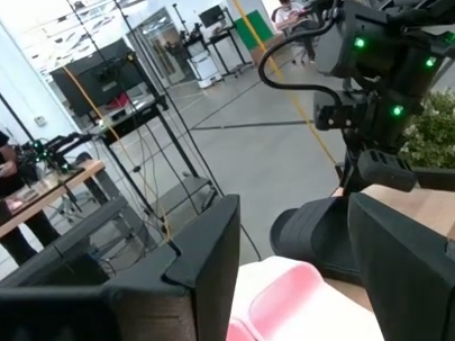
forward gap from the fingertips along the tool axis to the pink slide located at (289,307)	20 cm
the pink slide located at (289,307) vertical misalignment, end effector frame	24 cm down
